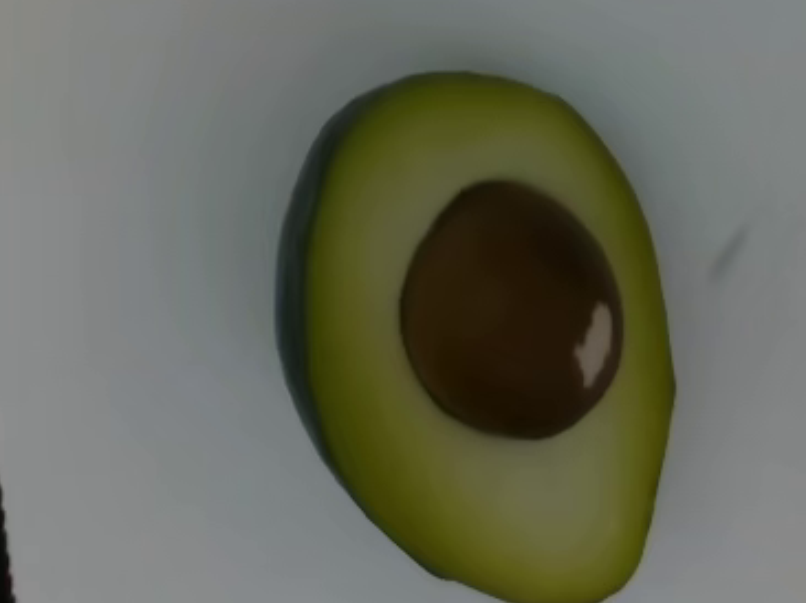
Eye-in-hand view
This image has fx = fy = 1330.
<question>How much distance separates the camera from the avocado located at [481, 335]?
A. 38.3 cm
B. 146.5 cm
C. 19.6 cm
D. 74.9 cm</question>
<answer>C.</answer>
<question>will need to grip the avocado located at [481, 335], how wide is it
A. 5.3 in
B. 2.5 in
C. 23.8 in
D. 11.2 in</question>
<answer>B.</answer>
